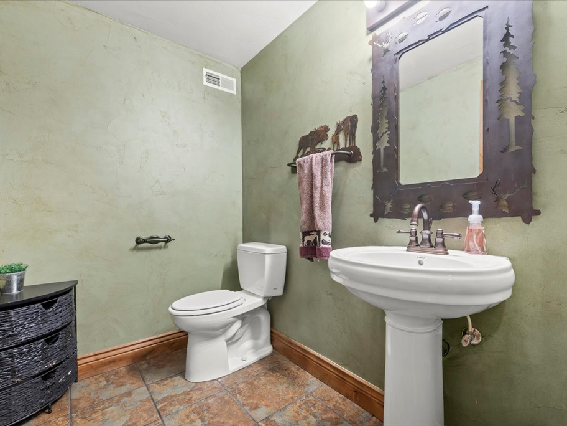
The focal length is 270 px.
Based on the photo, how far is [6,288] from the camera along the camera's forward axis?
140 cm

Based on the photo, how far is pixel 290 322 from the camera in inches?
74.2

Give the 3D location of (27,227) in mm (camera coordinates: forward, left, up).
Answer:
(1585, 1408, -77)

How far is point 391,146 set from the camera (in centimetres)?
126

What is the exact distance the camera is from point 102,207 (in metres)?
1.80

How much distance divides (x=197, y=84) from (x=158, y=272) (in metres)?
1.43

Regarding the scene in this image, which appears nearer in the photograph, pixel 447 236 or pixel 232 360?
pixel 447 236

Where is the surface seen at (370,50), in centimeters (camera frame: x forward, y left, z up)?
(135, -44, 81)

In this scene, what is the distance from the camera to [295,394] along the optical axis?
1.49 meters

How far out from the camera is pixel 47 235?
1.64 metres

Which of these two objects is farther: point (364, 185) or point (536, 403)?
point (364, 185)

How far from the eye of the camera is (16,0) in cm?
156

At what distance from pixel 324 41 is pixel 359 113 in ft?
1.76

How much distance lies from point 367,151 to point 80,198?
5.61 ft

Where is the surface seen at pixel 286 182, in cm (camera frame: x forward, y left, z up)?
(189, -3, 21)

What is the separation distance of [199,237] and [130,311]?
654 mm

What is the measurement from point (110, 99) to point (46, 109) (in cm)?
33

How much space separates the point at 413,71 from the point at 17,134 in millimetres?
2064

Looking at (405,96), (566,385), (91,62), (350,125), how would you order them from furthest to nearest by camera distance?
(91,62) → (350,125) → (405,96) → (566,385)

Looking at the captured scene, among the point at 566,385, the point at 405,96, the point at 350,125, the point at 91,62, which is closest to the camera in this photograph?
the point at 566,385

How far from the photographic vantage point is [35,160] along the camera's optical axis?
1605 millimetres

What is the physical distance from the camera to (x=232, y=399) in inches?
57.6
